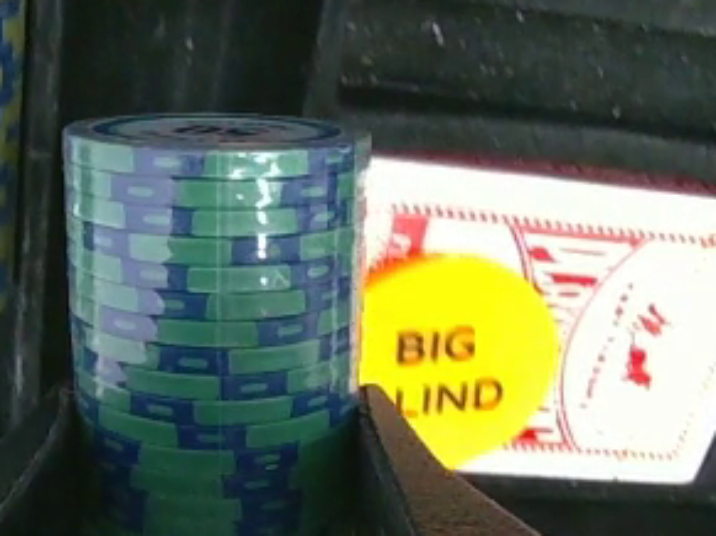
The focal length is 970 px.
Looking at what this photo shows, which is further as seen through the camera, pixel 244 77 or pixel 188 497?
pixel 244 77

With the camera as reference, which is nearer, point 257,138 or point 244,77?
point 257,138

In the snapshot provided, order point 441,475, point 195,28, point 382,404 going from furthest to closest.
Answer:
point 195,28 → point 382,404 → point 441,475

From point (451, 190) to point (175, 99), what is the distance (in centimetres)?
5.2

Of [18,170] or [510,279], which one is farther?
[510,279]

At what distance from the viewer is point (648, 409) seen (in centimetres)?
20.6

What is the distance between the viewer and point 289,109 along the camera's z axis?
16.4cm

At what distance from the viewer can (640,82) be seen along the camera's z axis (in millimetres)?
186

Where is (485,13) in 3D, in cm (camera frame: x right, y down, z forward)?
(2.2, -4.5, 17.4)

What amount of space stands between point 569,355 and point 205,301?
10.2cm

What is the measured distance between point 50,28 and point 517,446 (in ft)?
0.405

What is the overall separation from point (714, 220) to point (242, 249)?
0.362ft

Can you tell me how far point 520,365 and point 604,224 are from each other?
3.1 centimetres

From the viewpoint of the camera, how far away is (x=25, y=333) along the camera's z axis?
0.168 metres

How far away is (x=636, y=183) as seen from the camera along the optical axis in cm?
18.3

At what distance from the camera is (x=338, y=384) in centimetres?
12.4

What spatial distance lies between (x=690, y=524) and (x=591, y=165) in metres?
0.086

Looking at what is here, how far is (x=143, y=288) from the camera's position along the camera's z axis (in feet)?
0.371

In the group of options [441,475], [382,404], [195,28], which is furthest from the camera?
[195,28]

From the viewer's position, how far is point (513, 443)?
0.664 feet

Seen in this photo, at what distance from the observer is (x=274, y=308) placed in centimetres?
11.4

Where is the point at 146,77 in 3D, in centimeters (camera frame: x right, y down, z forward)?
(-3.7, -3.4, 16.8)

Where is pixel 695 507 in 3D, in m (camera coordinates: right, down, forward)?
(0.074, 0.053, 0.219)
